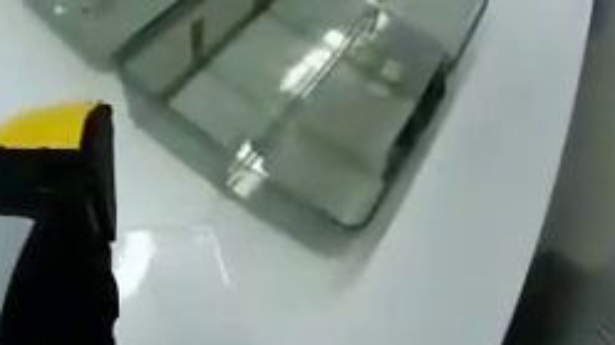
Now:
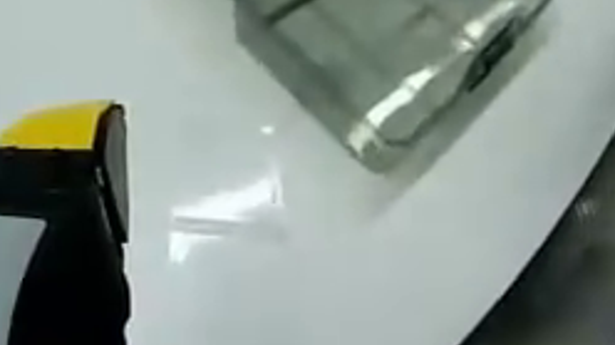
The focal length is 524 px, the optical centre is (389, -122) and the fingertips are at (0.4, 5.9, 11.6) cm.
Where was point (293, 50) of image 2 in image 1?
[198, 131]
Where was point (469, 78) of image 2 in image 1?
[407, 132]
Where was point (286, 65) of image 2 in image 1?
[194, 149]
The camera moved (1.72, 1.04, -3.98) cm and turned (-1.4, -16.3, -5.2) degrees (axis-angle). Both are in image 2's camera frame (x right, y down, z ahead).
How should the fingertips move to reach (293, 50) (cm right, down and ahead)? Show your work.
Match in image 1: (198, 131)
Lens distortion: too large to triangulate
Depth ≈ 22.0 cm
Right of the camera ≈ -4.2 cm
Down from the camera ≈ 7.6 cm
Offset = (right, down, depth) - fingertips = (-4.2, 7.6, 22.0) - (0.4, 5.9, 11.6) = (-4.6, 1.7, 10.4) cm
Between the fingers? no
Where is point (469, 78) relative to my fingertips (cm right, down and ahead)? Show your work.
Match in image 1: (407, 132)
Lens distortion: significant, but it mostly cancels in the depth
Corrected for the turn = (407, 132) rotated by (1.4, 16.3, 5.2) degrees = (537, 135)
Disparity in x = 537 - 469 = 68 px
Pixels from centre = 537 - 389 = 148 px
Depth = (focal length × move right - pixels from centre × move ahead) / disparity = (524 × 1.72 - 148 × (-3.98)) / 68 = (901.28 - (-589.04)) / 68 = 1490.32 / 68 = 21.9 cm
Right of the camera ≈ 3.6 cm
Down from the camera ≈ 8.9 cm
Offset = (right, down, depth) - fingertips = (3.6, 8.9, 21.9) - (0.4, 5.9, 11.6) = (3.2, 3.0, 10.3) cm
Between the fingers? no
